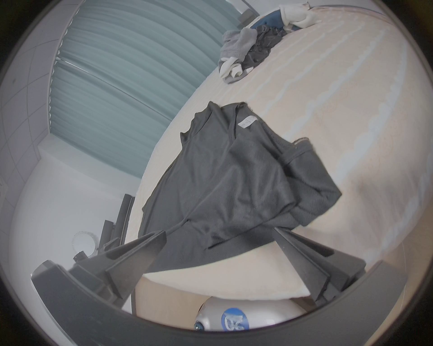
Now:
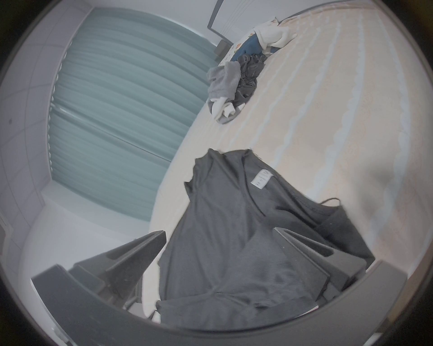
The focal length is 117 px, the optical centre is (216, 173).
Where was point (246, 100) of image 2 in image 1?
[255, 64]
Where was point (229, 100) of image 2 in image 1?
[238, 61]
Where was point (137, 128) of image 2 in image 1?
[143, 83]
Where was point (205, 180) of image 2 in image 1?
[200, 129]
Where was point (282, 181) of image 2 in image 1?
[265, 126]
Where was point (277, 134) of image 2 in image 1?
[272, 92]
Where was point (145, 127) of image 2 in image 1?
[151, 82]
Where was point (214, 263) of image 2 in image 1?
[191, 197]
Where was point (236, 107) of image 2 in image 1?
[244, 70]
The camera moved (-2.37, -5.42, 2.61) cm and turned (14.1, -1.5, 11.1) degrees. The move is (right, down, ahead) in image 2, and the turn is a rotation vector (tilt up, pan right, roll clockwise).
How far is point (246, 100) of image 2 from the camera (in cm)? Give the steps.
Match in image 1: (255, 64)
Lens distortion: too large to triangulate
Estimated depth ≈ 31.7 cm
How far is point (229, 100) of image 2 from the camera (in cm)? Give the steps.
Match in image 1: (238, 61)
Lens distortion: too large to triangulate
Estimated depth ≈ 32.5 cm
